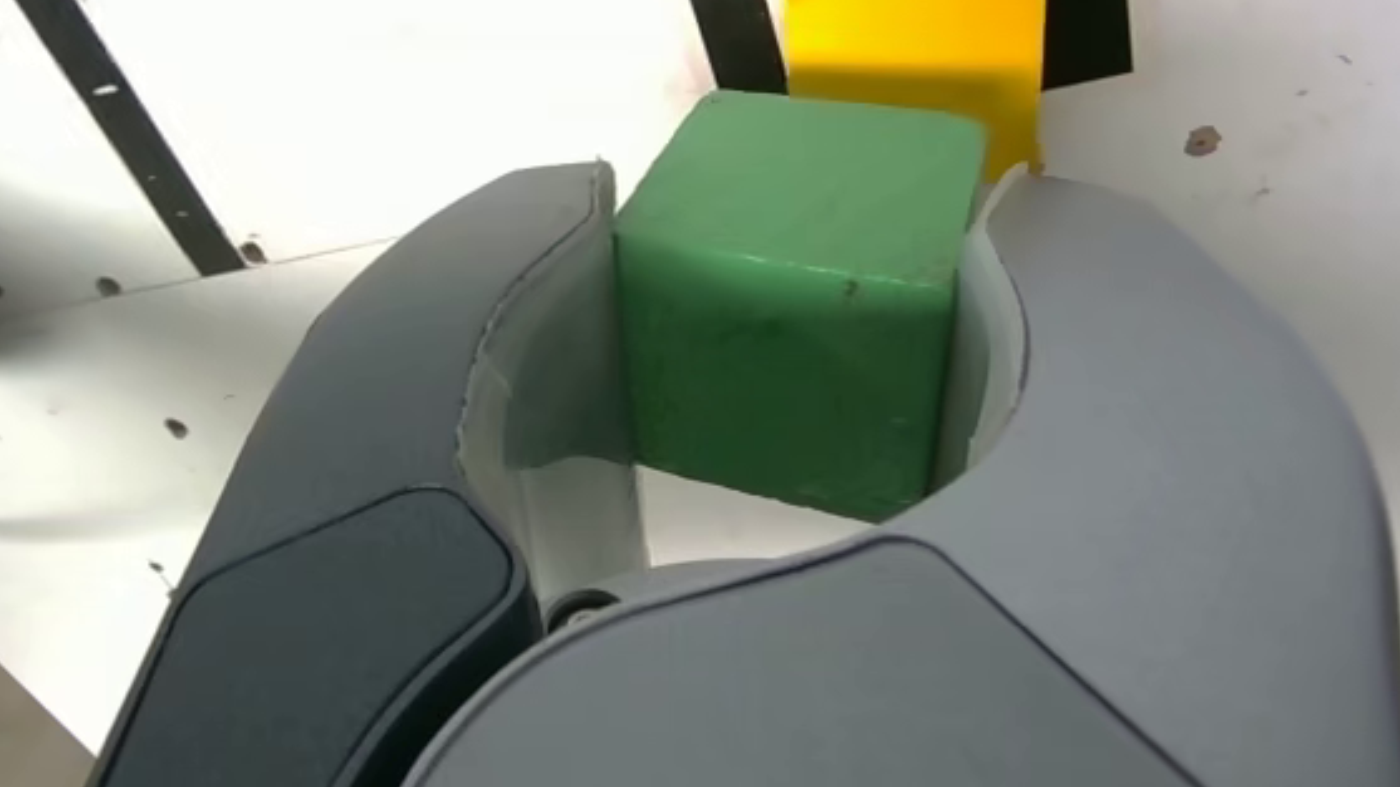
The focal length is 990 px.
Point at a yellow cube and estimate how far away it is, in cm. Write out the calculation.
Position in the image: (916, 1)
Opposite edges: (785, 35), (1041, 35)
Apparent span = 1041 - 785 = 256 px
True span: about 4.0 cm
Depth = focal length * true span / apparent span = 990 * 4.0 / 256 = 15.5 cm
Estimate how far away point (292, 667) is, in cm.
6.5
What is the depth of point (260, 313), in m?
0.335
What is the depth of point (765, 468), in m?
0.123
